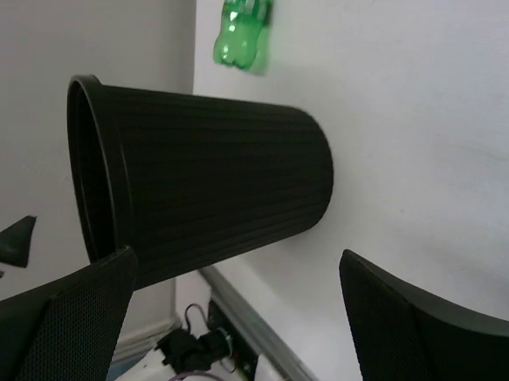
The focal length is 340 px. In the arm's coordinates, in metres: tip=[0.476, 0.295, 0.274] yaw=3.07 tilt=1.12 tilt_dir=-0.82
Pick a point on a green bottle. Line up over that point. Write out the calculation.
Green bottle: pixel (241, 43)
Going straight down, the gripper lands at: (497, 199)
Error right in the image ≈ -0.321 m
Error up in the image ≈ 0.175 m
Image right, in the arm's axes = (cos(yaw), sin(yaw)) = (cos(3.07), sin(3.07)) = (-0.997, 0.072)
Image up, in the arm's axes = (-sin(yaw), cos(yaw)) = (-0.072, -0.997)
Move = error right · image right + error up · image up = -0.321 · (-0.997, 0.072) + 0.175 · (-0.072, -0.997) = (0.307, -0.198) m
New position = tip + move = (0.476, 0.295) + (0.307, -0.198) = (0.783, 0.097) m
Distance to move = √(0.307² + (-0.198)²) = 0.365 m
Lined up to begin with (within 0.02 m)? 0.365 ≥ 0.02, so no
